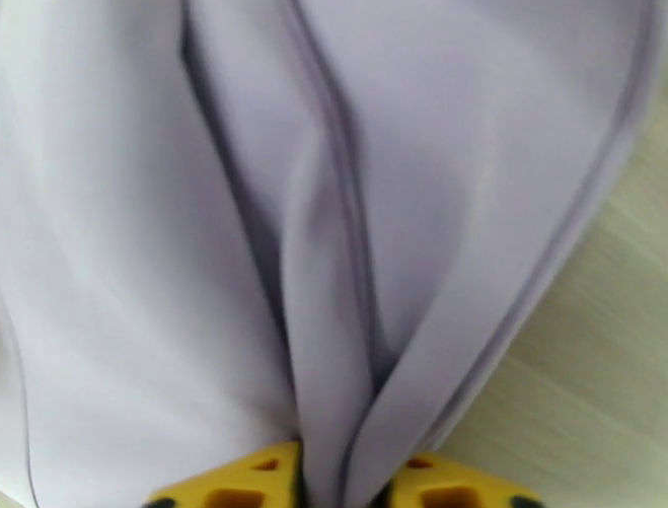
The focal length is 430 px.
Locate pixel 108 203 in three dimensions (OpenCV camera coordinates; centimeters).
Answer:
(-5.4, -1.2, 9.1)

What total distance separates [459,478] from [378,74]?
3.00 inches

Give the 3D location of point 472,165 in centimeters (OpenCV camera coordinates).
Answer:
(2.4, -1.5, 7.0)

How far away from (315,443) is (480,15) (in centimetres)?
8.5

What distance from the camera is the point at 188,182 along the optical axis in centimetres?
8.5

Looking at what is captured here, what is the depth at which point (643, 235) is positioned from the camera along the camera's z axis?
64 millimetres

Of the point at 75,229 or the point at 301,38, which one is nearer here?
the point at 301,38

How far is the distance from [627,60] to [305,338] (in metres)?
0.081

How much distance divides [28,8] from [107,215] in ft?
0.293

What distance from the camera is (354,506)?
0.071 m

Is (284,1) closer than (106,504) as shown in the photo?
Yes

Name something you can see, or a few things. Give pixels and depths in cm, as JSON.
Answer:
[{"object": "lavender garment", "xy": [331, 238], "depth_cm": 7.6}]

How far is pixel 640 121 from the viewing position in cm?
6.0

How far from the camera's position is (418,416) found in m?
0.073

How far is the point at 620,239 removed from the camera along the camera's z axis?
6.5cm

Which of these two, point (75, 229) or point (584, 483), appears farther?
point (75, 229)

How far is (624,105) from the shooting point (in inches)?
2.37

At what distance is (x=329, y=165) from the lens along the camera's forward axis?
0.074 meters
